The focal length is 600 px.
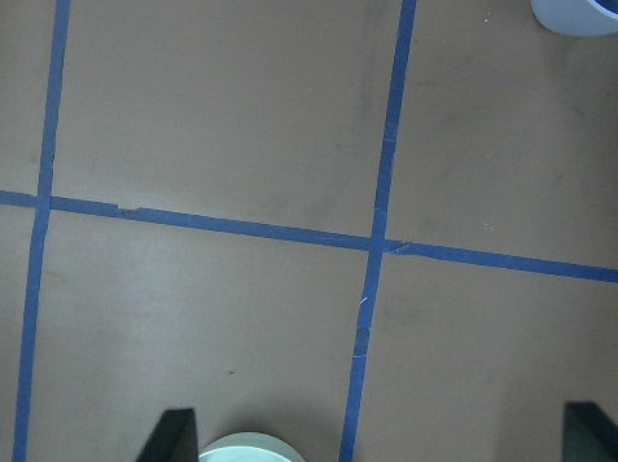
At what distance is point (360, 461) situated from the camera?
0.461 m

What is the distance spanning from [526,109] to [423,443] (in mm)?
258

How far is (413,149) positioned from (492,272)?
107 millimetres

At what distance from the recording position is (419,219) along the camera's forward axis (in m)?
0.434

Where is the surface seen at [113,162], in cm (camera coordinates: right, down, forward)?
(-14.1, -5.0, 44.0)

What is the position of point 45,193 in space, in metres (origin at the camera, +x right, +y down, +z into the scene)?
(-0.192, -0.028, 0.446)

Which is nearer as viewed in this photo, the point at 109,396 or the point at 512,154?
the point at 512,154

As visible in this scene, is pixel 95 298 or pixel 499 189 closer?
pixel 499 189

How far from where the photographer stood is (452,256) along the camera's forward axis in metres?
0.436

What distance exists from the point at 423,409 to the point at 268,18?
307 mm

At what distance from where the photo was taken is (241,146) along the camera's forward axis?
43.3cm

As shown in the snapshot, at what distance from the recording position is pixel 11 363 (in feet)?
1.527

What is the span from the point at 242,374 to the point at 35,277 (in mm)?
169

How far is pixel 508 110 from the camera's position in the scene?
1.376 ft

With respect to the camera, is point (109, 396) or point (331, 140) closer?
point (331, 140)

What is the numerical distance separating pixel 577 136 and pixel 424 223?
0.409ft

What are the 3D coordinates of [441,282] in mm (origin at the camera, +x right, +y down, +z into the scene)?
(97, 38, 439)

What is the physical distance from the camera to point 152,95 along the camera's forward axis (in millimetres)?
432

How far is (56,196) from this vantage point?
1.463ft

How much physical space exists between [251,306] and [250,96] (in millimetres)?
153

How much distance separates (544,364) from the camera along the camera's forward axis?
1.454 ft
